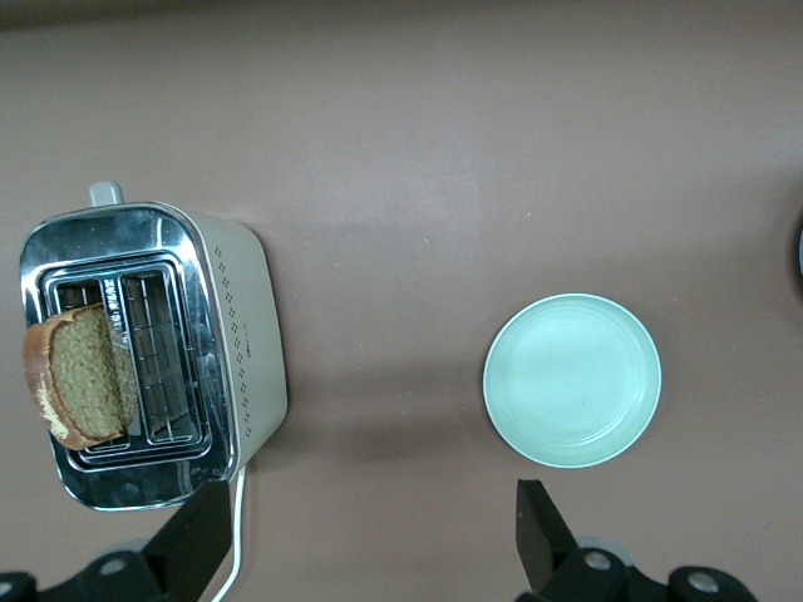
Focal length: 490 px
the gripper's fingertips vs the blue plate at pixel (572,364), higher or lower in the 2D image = Lower.
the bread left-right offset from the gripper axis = 23.6 centimetres left.
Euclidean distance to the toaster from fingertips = 28.4 centimetres.
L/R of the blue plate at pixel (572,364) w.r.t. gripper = Right.
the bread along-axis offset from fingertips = 19.3 centimetres.
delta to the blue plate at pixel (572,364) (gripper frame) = 20.1 centimetres right, 3.9 centimetres down, 39.0 centimetres forward.
